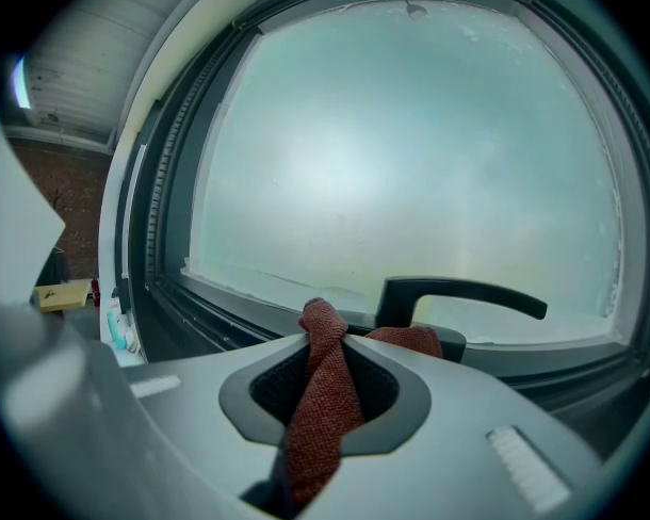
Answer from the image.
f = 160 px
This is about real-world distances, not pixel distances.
Straight-line distance, point x=191, y=206 to point x=307, y=136? No need to be exact. Don't use digits.
twenty-eight centimetres
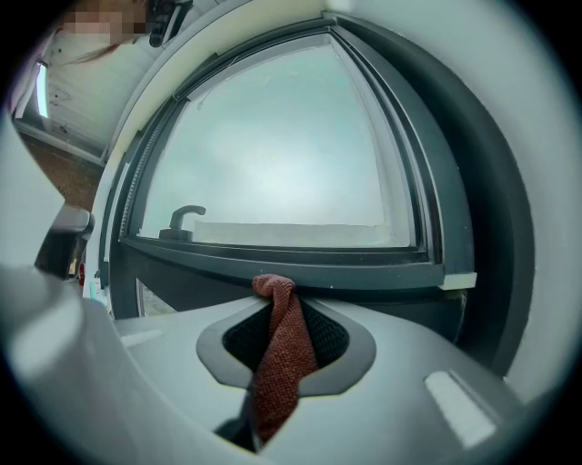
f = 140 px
Straight-line distance, point x=396, y=216 to point x=223, y=280? No need to be exact. Don't use digits.
twenty centimetres
